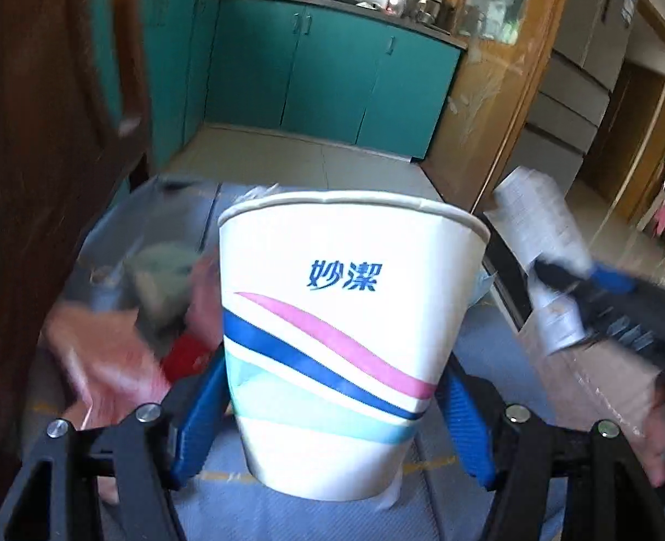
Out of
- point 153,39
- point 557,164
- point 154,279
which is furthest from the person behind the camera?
point 557,164

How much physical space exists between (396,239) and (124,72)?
1.153 feet

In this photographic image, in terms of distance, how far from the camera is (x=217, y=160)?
135.1cm

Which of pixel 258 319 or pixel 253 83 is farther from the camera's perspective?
pixel 253 83

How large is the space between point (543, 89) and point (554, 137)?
326 mm

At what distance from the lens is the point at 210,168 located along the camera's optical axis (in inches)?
50.32

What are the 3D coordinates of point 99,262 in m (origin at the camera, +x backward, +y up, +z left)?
(-0.247, 0.006, 0.207)

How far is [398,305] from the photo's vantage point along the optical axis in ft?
0.273

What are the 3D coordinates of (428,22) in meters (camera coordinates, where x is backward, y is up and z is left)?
(-1.504, 1.430, -0.557)

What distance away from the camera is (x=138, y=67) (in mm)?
262

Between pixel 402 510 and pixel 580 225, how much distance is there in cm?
275.9

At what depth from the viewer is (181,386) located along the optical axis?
0.283 feet

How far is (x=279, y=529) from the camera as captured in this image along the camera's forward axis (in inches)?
5.75

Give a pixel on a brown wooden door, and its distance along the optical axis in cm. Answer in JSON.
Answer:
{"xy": [484, 108], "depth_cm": 129.4}

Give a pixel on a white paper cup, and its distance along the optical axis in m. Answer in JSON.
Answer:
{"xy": [345, 326], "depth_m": 0.084}

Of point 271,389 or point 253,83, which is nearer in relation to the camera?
point 271,389

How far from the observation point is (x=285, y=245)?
0.287 ft

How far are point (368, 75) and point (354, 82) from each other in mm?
82

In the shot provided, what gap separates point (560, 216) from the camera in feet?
0.655
